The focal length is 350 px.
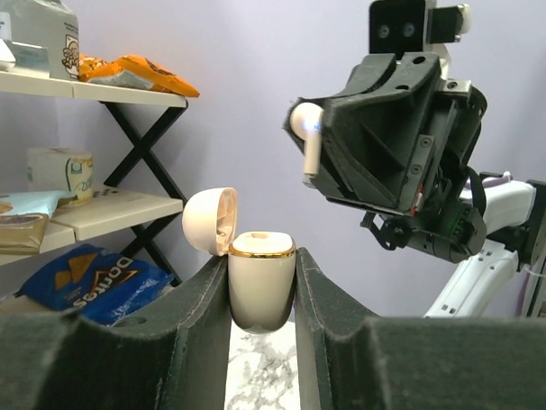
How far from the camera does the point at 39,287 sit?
0.703 metres

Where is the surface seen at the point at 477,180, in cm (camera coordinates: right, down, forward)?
(19.5, -2.3, 33.0)

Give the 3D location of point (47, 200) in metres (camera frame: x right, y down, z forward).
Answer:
(-0.302, -0.006, 0.473)

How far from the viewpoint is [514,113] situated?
2.018 feet

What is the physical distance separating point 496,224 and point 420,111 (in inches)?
11.43

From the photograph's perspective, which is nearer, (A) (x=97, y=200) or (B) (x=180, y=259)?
(A) (x=97, y=200)

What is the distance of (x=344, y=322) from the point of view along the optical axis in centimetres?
7.2

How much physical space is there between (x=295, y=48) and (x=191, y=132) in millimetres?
274

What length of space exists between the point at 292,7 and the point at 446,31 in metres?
0.502

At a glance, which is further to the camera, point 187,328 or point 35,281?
point 35,281

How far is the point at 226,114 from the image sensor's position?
73.3cm

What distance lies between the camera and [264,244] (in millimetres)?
119

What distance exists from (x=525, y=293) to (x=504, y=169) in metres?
0.235

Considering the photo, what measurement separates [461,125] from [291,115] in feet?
0.644

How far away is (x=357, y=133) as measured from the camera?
0.173 meters

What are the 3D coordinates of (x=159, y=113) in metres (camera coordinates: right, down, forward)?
(-0.238, -0.190, 0.744)

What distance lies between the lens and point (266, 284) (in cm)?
10.2

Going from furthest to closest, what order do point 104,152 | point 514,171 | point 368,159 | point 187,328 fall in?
point 104,152, point 514,171, point 368,159, point 187,328

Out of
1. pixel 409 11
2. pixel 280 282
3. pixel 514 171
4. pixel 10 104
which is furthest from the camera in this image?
pixel 10 104

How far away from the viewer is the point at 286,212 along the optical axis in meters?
0.746

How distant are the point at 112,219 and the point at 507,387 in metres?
0.610

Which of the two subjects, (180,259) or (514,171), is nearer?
(514,171)

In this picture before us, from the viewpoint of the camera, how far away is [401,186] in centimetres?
20.1
